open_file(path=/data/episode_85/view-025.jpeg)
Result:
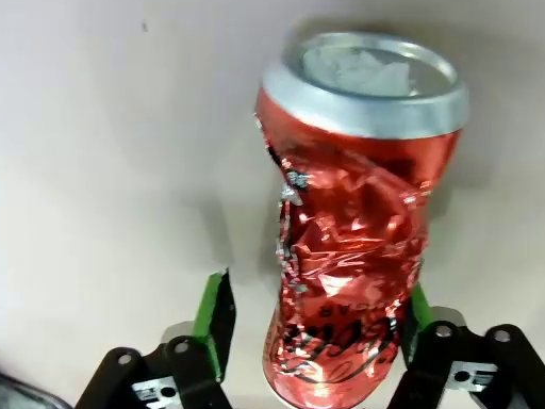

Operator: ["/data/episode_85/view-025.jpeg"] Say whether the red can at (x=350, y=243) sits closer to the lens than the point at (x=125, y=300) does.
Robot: Yes.
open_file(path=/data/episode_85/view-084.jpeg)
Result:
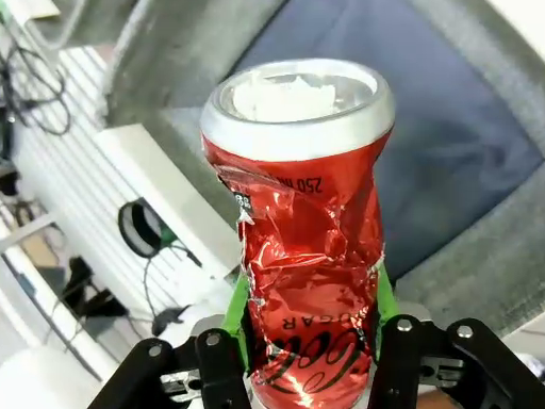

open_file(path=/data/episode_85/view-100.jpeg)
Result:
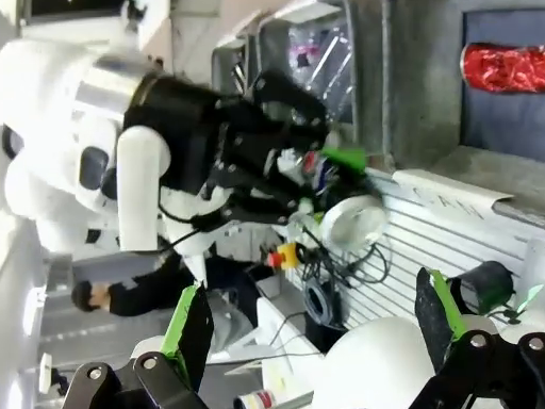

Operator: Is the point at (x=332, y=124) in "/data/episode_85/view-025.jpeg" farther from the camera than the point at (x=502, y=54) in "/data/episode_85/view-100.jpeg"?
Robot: No.
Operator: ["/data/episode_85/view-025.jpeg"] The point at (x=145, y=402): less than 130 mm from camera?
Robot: Yes.
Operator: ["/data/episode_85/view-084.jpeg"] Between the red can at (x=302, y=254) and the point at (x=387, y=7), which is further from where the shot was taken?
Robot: The point at (x=387, y=7).
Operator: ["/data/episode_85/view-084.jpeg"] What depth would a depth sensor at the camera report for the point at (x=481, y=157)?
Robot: 240 mm.
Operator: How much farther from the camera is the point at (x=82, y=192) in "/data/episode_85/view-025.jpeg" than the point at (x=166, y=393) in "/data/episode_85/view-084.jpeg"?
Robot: 30 mm.
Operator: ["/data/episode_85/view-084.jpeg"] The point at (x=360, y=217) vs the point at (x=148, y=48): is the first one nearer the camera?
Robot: Yes.
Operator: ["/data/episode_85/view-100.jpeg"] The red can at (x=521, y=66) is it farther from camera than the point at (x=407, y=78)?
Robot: No.
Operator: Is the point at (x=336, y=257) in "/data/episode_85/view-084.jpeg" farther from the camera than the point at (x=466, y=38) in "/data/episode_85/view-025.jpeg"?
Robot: Yes.
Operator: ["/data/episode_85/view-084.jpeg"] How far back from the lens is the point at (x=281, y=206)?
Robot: 102 mm.
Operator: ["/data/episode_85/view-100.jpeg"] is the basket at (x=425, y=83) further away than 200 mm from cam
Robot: Yes.
